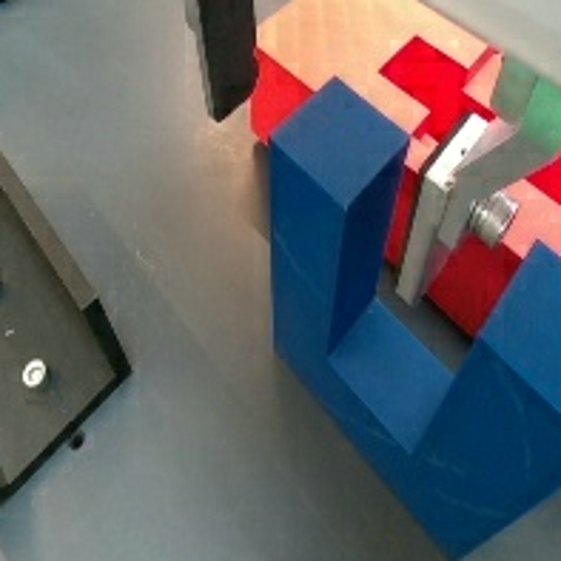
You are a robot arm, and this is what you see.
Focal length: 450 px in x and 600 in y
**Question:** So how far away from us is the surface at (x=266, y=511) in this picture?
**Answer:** 0.181 m

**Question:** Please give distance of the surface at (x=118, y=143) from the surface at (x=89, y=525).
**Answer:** 0.167 m

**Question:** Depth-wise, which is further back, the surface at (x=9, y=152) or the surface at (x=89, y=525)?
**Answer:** the surface at (x=9, y=152)

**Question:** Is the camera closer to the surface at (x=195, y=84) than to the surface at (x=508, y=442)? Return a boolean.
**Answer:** false

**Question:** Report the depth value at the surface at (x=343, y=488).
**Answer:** 0.184 m

